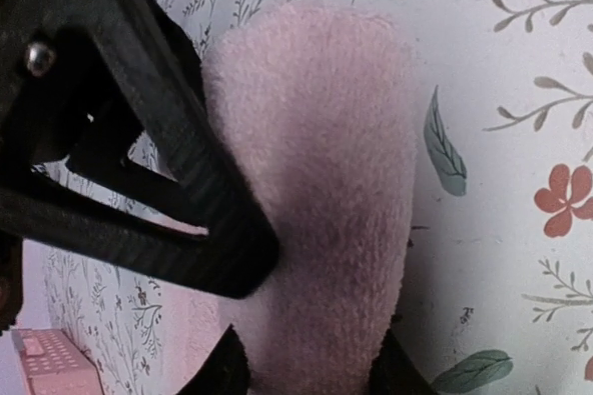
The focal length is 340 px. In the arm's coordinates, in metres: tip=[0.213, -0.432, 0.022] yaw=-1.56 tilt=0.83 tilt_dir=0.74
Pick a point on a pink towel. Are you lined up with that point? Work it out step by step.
Pink towel: at (311, 164)
Spot straight below the gripper: (338, 308)
Gap right in the image ≈ 0.019 m (as if seen from straight overhead; perspective puts the point's pixel left of the landing spot)
Gap up in the image ≈ 0.045 m
Image right, in the arm's axes = (cos(yaw), sin(yaw)) = (cos(-1.56), sin(-1.56)) = (0.011, -1.000)
Image up, in the arm's axes = (-sin(yaw), cos(yaw)) = (1.000, 0.011)
Move = gap right × image right + gap up × image up = 0.019 × (0.011, -1.000) + 0.045 × (1.000, 0.011) = (0.045, -0.019) m
New position = tip + move = (0.213, -0.432) + (0.045, -0.019) = (0.258, -0.451) m
Length of the move = √(0.045² + (-0.019)²) = 0.049 m
Lined up (within 0.02 m)? 0.049 ≥ 0.02, so no
